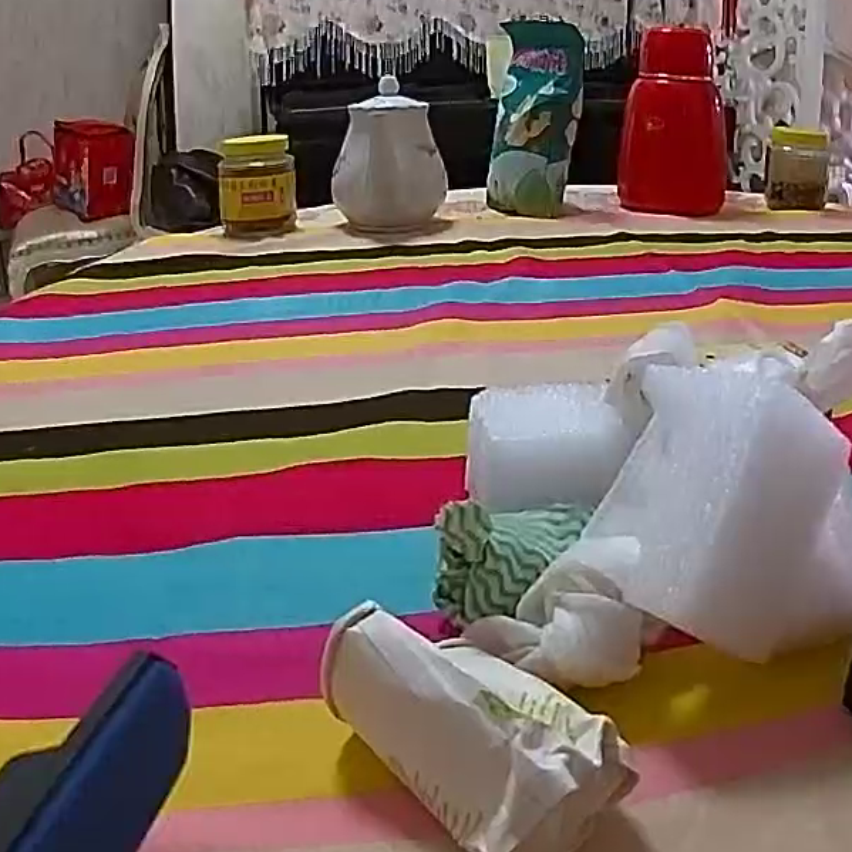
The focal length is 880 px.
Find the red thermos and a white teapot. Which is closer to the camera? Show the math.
Red thermos: at (674, 123), depth ≈ 108.0 cm
White teapot: at (390, 158), depth ≈ 94.3 cm
Depths: 94.3 < 108.0
Closer to the camera: white teapot
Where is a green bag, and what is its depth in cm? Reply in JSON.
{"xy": [536, 120], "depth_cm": 105.8}
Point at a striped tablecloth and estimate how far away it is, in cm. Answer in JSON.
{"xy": [216, 390], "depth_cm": 55.2}
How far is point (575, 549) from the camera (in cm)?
31.8
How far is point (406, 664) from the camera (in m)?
0.234
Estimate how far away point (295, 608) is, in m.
0.345
